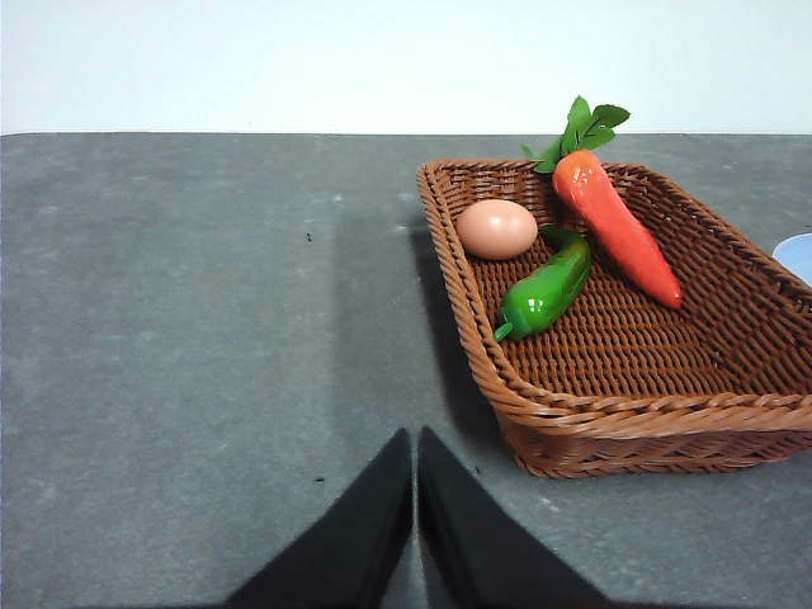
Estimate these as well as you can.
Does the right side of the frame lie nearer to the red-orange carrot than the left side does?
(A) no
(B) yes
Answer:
B
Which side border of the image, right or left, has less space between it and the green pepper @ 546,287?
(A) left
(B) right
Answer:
B
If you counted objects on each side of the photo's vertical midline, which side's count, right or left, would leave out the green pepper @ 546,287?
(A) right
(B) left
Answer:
B
